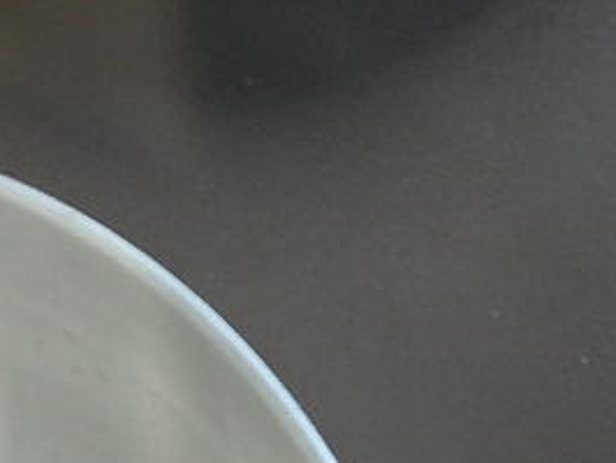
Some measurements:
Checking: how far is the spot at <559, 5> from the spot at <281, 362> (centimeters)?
7.1 centimetres
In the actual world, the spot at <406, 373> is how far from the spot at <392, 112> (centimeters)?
4.1 centimetres
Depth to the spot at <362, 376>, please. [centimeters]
16.8 centimetres
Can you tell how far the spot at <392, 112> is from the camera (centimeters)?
17.0 centimetres
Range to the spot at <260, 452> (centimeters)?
16.6 centimetres
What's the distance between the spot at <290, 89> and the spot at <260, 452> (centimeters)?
5.8 centimetres
